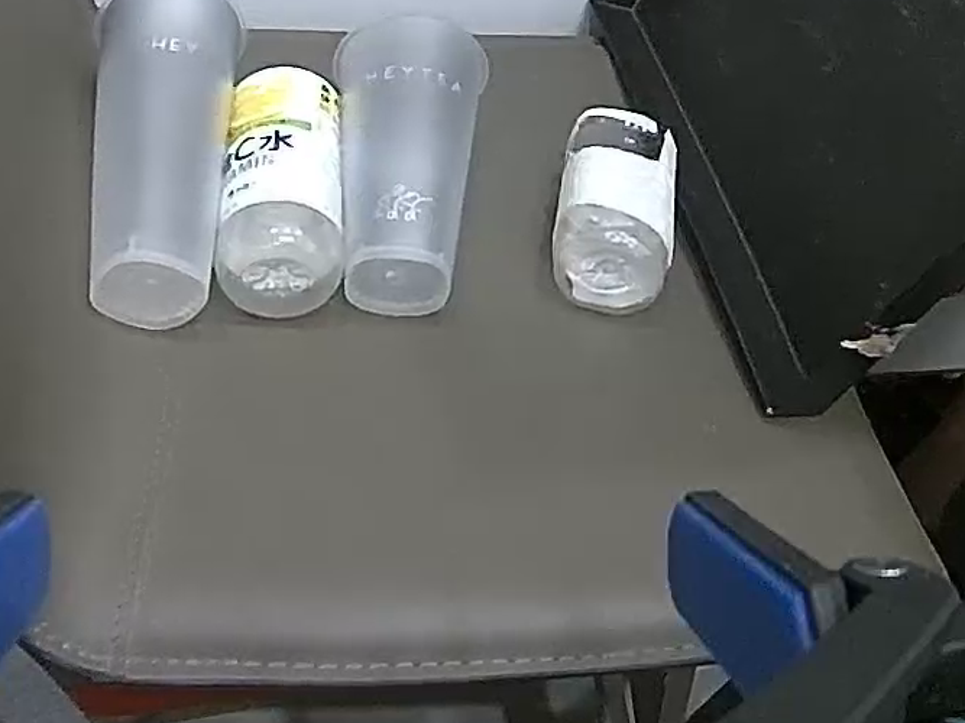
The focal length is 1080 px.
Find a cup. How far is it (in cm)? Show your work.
Location: (413, 77)
Endpoints: (343, 166), (468, 166)
Size in the image = 468 - 343 = 125 px
Physical size ≈ 6.3 cm
Distance = focal length * physical size / size in the image = 1080 * 6.3 / 125 = 54.4 cm
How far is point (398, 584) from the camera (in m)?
0.424
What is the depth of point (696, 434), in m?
0.504
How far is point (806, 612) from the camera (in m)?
0.096
